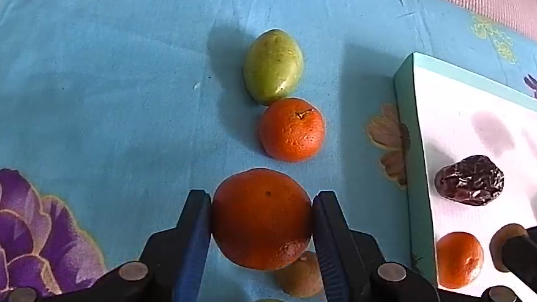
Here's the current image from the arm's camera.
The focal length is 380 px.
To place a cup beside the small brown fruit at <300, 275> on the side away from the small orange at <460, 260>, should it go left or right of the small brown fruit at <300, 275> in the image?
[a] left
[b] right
[a] left
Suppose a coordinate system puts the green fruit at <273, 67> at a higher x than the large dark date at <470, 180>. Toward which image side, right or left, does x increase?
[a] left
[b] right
[a] left
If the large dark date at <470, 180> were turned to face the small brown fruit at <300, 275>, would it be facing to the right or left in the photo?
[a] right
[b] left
[b] left
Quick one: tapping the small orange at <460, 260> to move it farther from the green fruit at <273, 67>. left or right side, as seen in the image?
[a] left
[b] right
[a] left
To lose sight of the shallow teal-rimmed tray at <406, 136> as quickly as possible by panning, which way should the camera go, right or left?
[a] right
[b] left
[b] left
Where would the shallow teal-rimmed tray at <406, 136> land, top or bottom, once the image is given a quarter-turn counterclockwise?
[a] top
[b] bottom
[a] top
